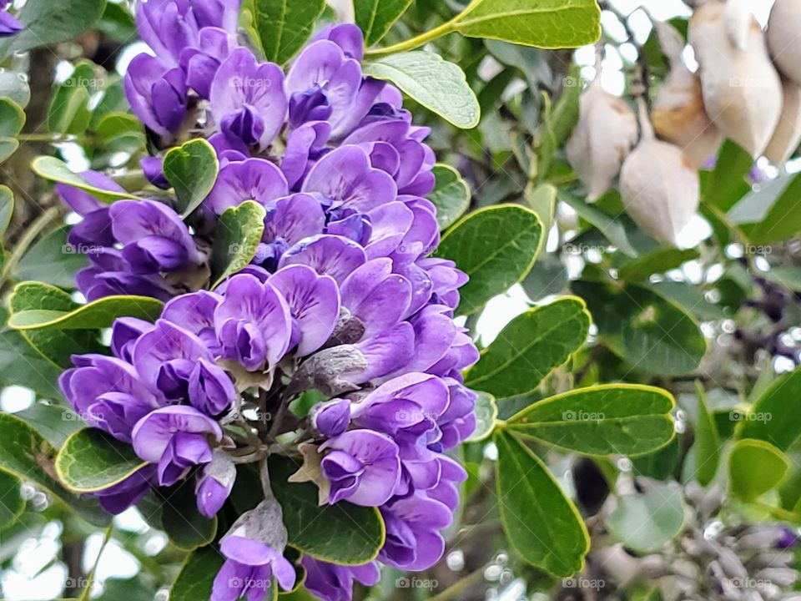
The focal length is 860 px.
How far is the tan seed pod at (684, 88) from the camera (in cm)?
24.5
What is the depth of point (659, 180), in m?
0.238
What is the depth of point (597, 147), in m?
0.245
